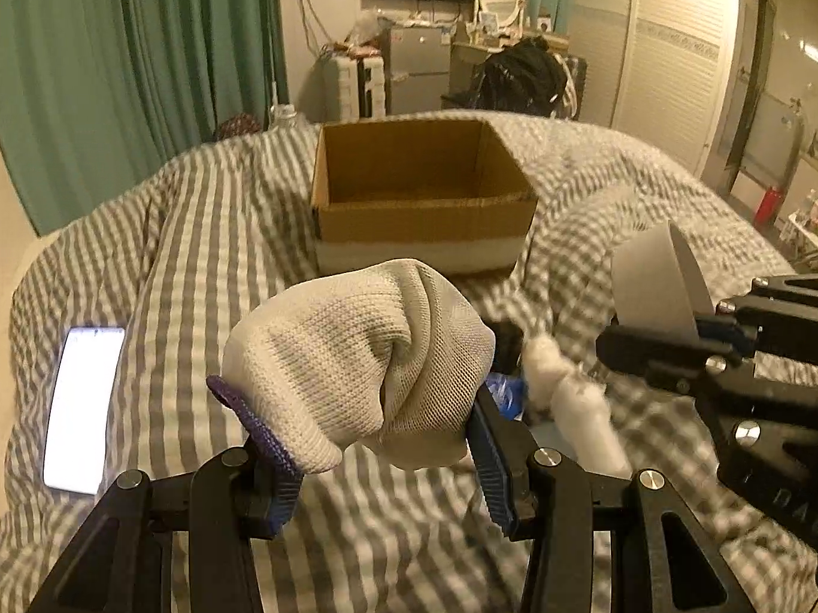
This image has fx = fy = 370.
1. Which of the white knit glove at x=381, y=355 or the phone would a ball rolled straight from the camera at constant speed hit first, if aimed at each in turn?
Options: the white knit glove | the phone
the white knit glove
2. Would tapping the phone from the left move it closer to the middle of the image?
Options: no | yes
yes
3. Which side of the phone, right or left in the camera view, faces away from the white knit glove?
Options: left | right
left
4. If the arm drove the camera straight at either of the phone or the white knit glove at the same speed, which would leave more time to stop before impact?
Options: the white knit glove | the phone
the phone
